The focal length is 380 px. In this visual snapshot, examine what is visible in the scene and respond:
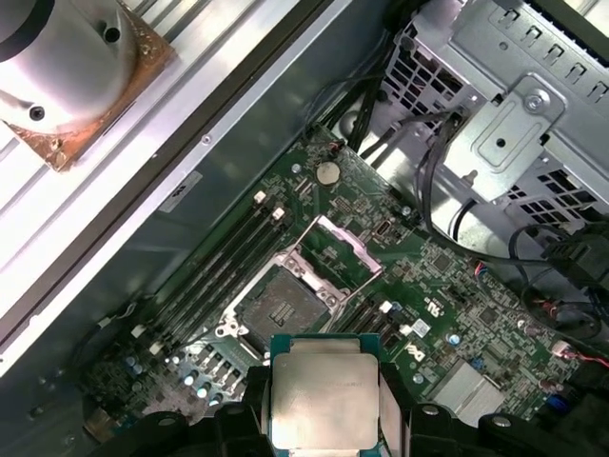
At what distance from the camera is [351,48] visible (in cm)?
26.8

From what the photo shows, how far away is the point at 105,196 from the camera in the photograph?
1.140ft

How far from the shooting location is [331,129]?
34.5 centimetres

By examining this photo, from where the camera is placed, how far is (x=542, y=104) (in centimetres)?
24.4

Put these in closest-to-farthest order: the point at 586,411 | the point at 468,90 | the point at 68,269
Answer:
1. the point at 68,269
2. the point at 468,90
3. the point at 586,411

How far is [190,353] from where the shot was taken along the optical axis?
31.6cm

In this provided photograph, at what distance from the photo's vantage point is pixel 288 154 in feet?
1.08

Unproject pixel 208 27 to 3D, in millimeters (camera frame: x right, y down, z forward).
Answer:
(-90, -197, 360)

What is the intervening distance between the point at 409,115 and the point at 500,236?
0.444ft

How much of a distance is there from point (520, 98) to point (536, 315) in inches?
6.94

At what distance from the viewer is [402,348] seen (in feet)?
0.95

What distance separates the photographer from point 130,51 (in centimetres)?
33.6

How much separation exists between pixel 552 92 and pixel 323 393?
0.24m

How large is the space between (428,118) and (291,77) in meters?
0.16

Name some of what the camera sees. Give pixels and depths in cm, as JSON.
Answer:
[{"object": "cpu cover", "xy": [351, 244], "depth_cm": 32.0}]

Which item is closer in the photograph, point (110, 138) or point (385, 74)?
point (385, 74)

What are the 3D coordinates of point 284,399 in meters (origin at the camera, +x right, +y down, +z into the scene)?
(-0.007, 0.066, 0.150)

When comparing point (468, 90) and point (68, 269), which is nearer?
point (68, 269)
